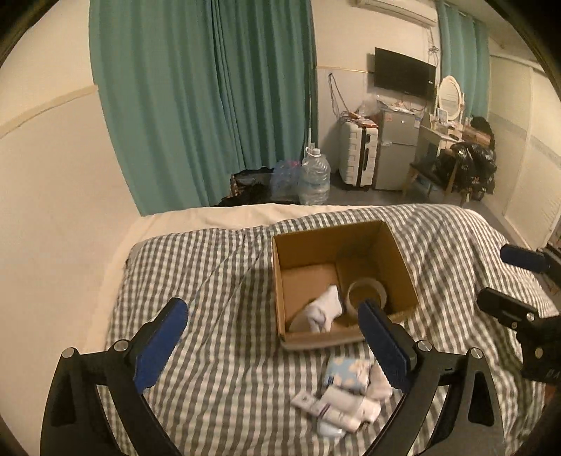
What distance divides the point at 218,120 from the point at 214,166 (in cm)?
51.9

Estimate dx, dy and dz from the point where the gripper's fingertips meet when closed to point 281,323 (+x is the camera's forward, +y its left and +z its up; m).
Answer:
(0.156, -0.014, -0.081)

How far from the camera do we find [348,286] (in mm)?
402

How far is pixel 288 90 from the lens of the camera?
1704 mm

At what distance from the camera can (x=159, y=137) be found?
0.86m

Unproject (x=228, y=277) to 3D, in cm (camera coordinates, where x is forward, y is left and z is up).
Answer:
(44.2, 9.1, -7.8)

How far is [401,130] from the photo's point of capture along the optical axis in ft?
4.72

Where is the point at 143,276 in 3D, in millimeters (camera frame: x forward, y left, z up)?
(398, 273, -77)

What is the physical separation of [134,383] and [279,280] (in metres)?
0.33

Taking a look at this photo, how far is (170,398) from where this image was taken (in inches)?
9.01

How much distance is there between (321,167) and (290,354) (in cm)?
146.0

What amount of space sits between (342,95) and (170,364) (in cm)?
221.5

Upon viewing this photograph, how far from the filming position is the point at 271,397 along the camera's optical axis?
0.27m

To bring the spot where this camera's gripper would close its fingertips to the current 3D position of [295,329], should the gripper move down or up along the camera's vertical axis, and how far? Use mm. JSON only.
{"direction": "down", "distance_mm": 108}

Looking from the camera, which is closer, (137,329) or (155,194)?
(137,329)

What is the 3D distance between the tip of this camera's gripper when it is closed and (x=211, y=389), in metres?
0.24

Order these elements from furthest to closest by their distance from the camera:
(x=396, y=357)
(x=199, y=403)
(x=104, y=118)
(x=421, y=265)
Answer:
(x=104, y=118)
(x=421, y=265)
(x=199, y=403)
(x=396, y=357)

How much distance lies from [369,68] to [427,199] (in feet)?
4.43

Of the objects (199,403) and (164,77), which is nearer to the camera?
(199,403)

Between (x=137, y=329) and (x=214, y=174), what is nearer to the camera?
(x=137, y=329)

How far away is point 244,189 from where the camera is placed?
186.8cm

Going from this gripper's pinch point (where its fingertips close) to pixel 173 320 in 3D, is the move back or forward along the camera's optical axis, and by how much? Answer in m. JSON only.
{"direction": "back", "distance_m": 0.040}

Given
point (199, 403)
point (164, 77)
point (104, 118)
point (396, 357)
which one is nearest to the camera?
point (396, 357)

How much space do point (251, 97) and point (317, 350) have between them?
2.12 meters

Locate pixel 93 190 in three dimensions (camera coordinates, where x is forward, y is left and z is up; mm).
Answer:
(469, 532, 148)

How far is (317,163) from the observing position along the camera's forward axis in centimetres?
153.0

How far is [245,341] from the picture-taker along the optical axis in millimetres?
347
